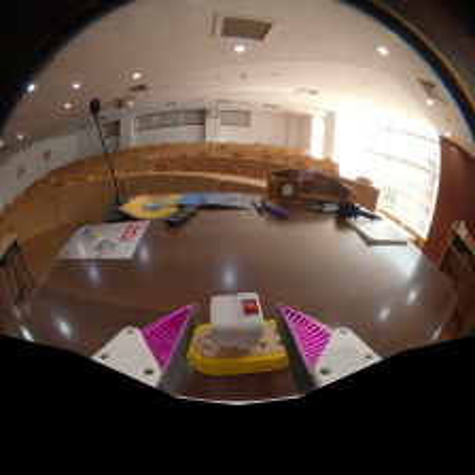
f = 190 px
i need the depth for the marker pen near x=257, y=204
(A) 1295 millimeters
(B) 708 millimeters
B
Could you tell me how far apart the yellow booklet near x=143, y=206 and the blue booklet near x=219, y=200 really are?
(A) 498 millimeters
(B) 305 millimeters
B
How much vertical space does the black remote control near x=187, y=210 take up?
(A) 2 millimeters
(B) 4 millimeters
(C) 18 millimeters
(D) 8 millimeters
C
